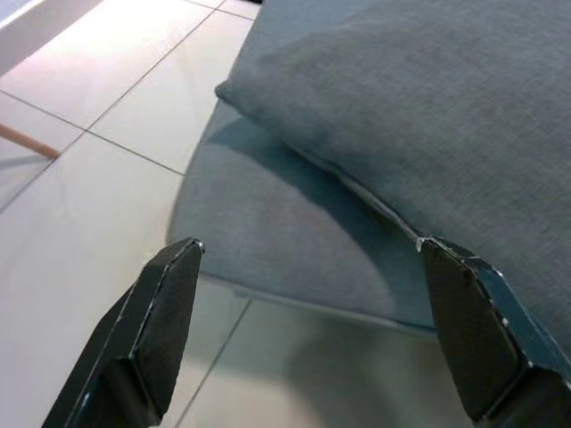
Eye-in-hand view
Which one's nearer, the spot at (115, 156) or the spot at (289, 287)?
(A) the spot at (115, 156)
(B) the spot at (289, 287)
B
Which one's nearer, the spot at (25, 61) or the spot at (320, 252)?
(A) the spot at (25, 61)
(B) the spot at (320, 252)
B
Which one's nearer, the spot at (491, 341) or the spot at (376, 45)?
(A) the spot at (376, 45)
(B) the spot at (491, 341)
B
